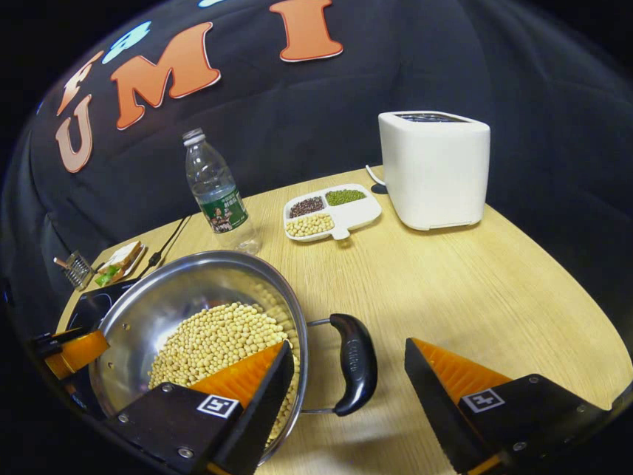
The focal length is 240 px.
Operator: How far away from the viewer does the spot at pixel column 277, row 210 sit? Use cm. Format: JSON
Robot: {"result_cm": 47.8}
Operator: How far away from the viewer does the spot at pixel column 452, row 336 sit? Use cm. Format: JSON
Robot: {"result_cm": 16.3}
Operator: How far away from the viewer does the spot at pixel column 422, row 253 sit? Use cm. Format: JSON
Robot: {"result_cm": 26.5}
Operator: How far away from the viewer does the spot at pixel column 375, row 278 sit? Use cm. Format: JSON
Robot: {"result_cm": 25.3}
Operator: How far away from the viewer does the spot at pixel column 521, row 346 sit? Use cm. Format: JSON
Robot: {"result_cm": 12.2}
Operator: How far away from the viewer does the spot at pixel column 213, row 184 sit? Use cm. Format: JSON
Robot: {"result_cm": 29.1}
